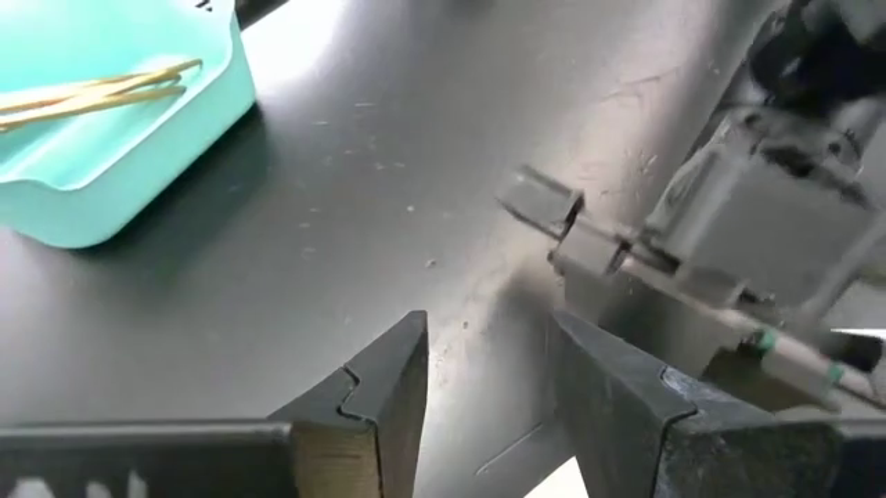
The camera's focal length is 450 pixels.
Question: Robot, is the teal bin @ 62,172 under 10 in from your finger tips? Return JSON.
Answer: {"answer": false}

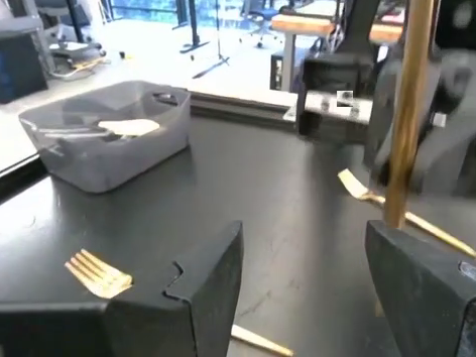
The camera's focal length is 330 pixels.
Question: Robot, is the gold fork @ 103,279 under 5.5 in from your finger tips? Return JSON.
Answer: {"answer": false}

